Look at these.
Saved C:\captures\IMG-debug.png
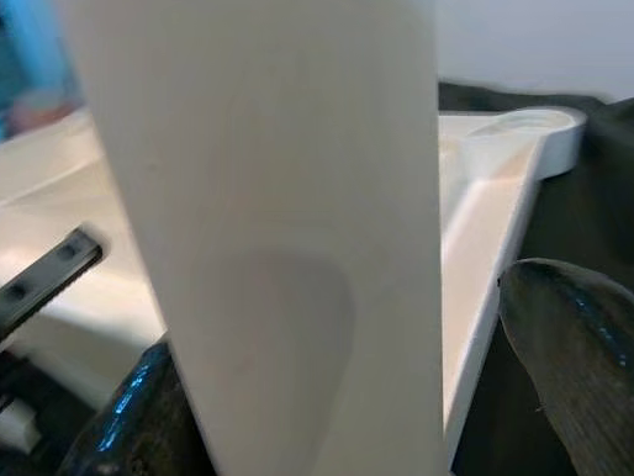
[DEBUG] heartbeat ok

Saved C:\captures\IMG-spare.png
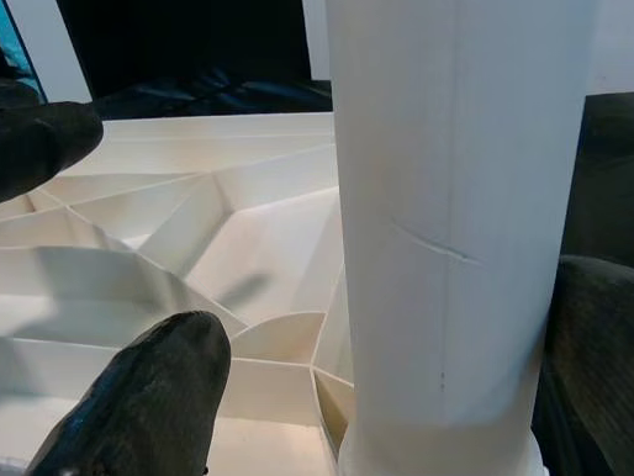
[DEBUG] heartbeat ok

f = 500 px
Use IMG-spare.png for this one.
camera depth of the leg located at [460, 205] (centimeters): 6.9
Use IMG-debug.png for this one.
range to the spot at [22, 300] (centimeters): 15.4
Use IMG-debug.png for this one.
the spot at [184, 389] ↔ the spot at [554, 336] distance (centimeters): 5.5
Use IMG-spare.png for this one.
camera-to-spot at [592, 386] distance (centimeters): 7.6
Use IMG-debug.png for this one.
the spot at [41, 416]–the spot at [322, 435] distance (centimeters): 12.9
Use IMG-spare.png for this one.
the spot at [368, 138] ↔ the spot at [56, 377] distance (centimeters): 18.2
